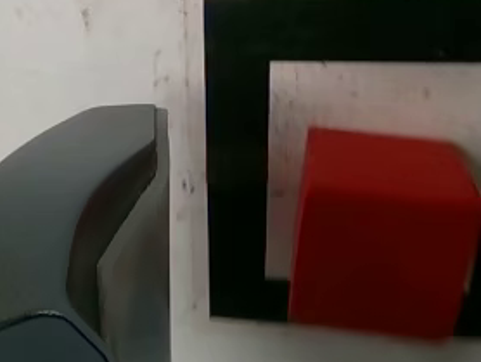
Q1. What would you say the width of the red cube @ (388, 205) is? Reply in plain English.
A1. The true width of the red cube @ (388, 205) is 1.6 inches.

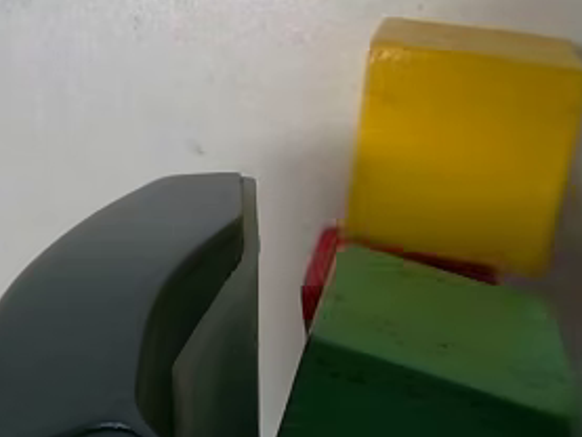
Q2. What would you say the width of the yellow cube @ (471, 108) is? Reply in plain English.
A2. The true width of the yellow cube @ (471, 108) is 1.5 inches.

